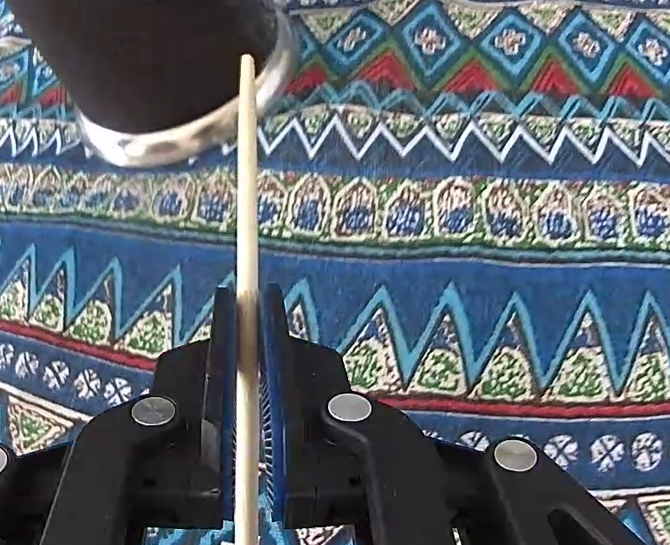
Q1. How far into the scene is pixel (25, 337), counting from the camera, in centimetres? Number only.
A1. 19

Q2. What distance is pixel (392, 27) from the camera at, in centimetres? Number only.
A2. 22

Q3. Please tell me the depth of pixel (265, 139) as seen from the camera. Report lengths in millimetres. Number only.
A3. 214

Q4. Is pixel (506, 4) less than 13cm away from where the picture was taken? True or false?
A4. False

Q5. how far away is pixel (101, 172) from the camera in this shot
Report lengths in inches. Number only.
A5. 9

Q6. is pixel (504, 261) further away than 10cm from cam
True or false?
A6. True

